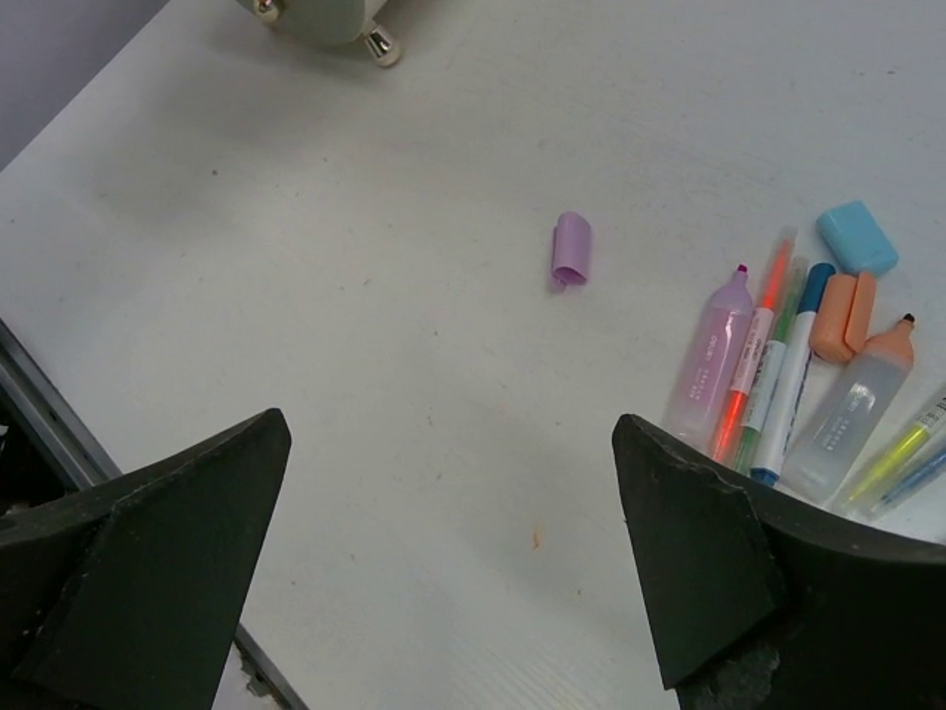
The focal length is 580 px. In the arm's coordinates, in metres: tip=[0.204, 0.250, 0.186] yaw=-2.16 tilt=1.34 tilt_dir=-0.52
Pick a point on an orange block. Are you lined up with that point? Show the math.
Orange block: pixel (843, 312)
Where the gripper would land if it went straight down: (557, 533)
Offset right in the image ≈ 0.149 m
Offset up in the image ≈ 0.094 m
Image right, in the arm's axes = (cos(yaw), sin(yaw)) = (cos(-2.16), sin(-2.16)) = (-0.556, -0.831)
Image up, in the arm's axes = (-sin(yaw), cos(yaw)) = (0.831, -0.556)
Move = offset right × image right + offset up × image up = 0.149 × (-0.556, -0.831) + 0.094 × (0.831, -0.556) = (-0.005, -0.176) m
Goal = tip + move = (0.204, 0.250) + (-0.005, -0.176) = (0.199, 0.074) m
Length of the move = √((-0.005)² + (-0.176)²) = 0.176 m
Lined up (within 0.02 m)? 0.176 ≥ 0.02, so no
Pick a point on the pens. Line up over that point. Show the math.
Pens: pixel (769, 372)
Where the gripper would land if it went straight down: (557, 533)
Offset right in the image ≈ 0.113 m
Offset up in the image ≈ 0.073 m
Image right, in the arm's axes = (cos(yaw), sin(yaw)) = (cos(-2.16), sin(-2.16)) = (-0.556, -0.831)
Image up, in the arm's axes = (-sin(yaw), cos(yaw)) = (0.831, -0.556)
Move = offset right × image right + offset up × image up = 0.113 × (-0.556, -0.831) + 0.073 × (0.831, -0.556) = (-0.002, -0.134) m
Goal = tip + move = (0.204, 0.250) + (-0.002, -0.134) = (0.202, 0.116) m
Length of the move = √((-0.002)² + (-0.134)²) = 0.134 m
Lined up to begin with (within 0.02 m)? 0.134 ≥ 0.02, so no
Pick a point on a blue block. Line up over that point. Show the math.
Blue block: pixel (858, 237)
Where the gripper would land if it went straight down: (557, 533)
Offset right in the image ≈ 0.165 m
Offset up in the image ≈ 0.135 m
Image right, in the arm's axes = (cos(yaw), sin(yaw)) = (cos(-2.16), sin(-2.16)) = (-0.556, -0.831)
Image up, in the arm's axes = (-sin(yaw), cos(yaw)) = (0.831, -0.556)
Move = offset right × image right + offset up × image up = 0.165 × (-0.556, -0.831) + 0.135 × (0.831, -0.556) = (0.020, -0.212) m
Goal = tip + move = (0.204, 0.250) + (0.020, -0.212) = (0.224, 0.038) m
Length of the move = √(0.020² + (-0.212)²) = 0.213 m
Lined up to begin with (within 0.02 m)? 0.213 ≥ 0.02, so no
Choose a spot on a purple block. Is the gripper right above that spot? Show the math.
Purple block: pixel (572, 249)
Where the gripper would land if it went straight down: (557, 533)
Offset right in the image ≈ 0.021 m
Offset up in the image ≈ 0.154 m
Image right, in the arm's axes = (cos(yaw), sin(yaw)) = (cos(-2.16), sin(-2.16)) = (-0.556, -0.831)
Image up, in the arm's axes = (-sin(yaw), cos(yaw)) = (0.831, -0.556)
Move = offset right × image right + offset up × image up = 0.021 × (-0.556, -0.831) + 0.154 × (0.831, -0.556) = (0.116, -0.103) m
Goal = tip + move = (0.204, 0.250) + (0.116, -0.103) = (0.320, 0.147) m
Length of the move = √(0.116² + (-0.103)²) = 0.155 m
Lined up (within 0.02 m)? 0.155 ≥ 0.02, so no
